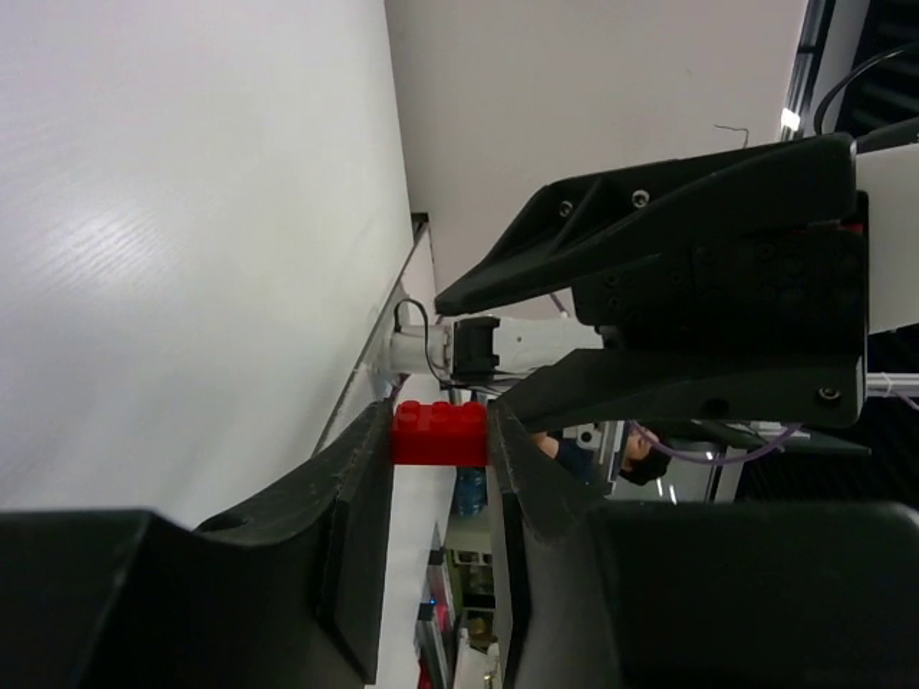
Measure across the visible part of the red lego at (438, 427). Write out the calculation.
Real size ≈ 1.6 cm
Opposite edges: (438, 464), (439, 402)
Size in the image = √((439 − 438)² + (464 − 402)²) = 62 px
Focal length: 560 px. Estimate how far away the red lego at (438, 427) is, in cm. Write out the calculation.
Distance from the camera = focal length × real size ÷ size in the image = 560 × 1.6 ÷ 62 = 14.5 cm
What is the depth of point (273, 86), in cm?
43.4
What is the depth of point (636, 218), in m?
0.17
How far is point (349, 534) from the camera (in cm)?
8.3
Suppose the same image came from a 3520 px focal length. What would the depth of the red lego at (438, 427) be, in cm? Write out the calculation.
Distance from the camera = focal length × real size ÷ size in the image = 3520 × 1.6 ÷ 62 = 90.8 cm
